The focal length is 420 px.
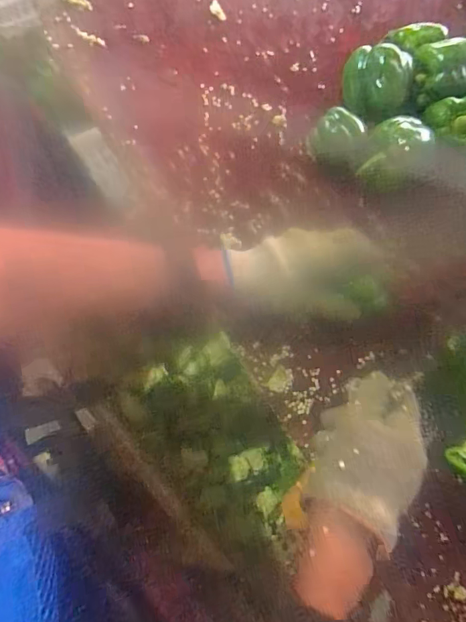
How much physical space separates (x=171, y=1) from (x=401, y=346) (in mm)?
482

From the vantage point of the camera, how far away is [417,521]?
0.445 metres

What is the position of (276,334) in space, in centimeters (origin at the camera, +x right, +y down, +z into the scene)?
(4.8, 2.6, 45.5)

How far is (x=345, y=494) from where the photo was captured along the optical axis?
0.283 m

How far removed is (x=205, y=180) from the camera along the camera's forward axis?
47.4cm

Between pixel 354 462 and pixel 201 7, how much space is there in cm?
53.1

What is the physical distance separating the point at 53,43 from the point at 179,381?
1.450 ft

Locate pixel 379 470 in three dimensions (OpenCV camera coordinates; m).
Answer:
(0.102, 0.111, 0.291)

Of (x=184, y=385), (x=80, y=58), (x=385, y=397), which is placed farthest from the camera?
(x=184, y=385)

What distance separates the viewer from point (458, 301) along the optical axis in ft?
1.544

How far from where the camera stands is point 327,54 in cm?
50.9

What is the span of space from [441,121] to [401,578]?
0.475 metres

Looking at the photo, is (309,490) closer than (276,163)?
Yes

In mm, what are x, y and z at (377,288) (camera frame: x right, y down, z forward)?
(147, -23, 426)

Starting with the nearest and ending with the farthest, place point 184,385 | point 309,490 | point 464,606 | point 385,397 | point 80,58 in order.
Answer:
point 309,490 → point 385,397 → point 464,606 → point 80,58 → point 184,385

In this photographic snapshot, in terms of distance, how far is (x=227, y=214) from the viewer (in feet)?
1.544

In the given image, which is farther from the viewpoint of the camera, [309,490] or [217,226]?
[217,226]

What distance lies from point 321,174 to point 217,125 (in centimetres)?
13.2

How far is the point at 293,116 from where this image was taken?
0.488 m

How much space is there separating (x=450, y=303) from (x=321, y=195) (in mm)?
188

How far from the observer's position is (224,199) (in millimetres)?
474

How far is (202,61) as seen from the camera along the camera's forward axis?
1.619 ft

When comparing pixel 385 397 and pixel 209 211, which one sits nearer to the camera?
pixel 385 397
